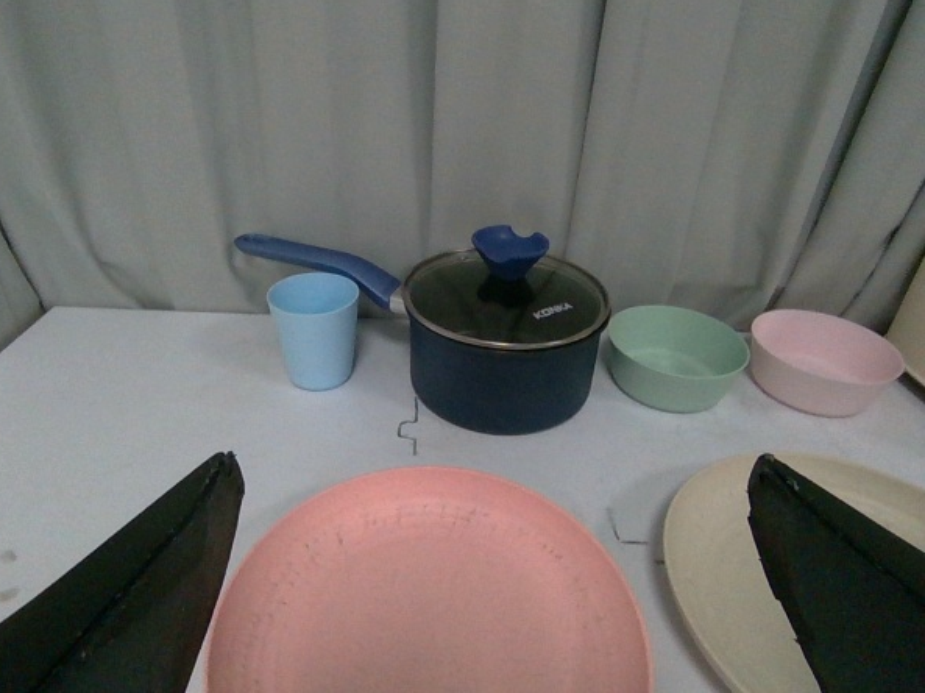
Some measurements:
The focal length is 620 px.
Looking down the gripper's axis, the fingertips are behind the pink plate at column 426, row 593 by 16.7 centimetres.
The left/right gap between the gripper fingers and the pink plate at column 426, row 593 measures 0.8 centimetres left.
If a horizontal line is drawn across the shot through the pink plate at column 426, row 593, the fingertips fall above it.
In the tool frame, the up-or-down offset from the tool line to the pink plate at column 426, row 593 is 25.7 centimetres down.
